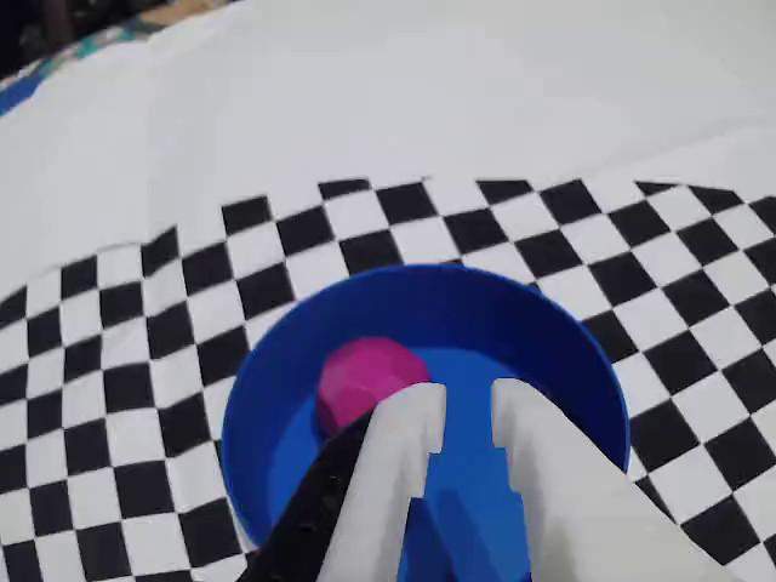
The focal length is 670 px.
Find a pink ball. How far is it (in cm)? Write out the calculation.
Pixel: (370, 369)
Endpoints: (316, 401), (407, 350)
Span in pixels = sqrt((407 - 316)^2 + (401 - 350)^2) = 104 px
Real span: about 2.9 cm
Depth = focal length * real span / span in pixels = 670 * 2.9 / 104 = 18.7 cm
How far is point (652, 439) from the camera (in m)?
0.188
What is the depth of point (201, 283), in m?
0.236
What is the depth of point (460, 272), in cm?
18.3
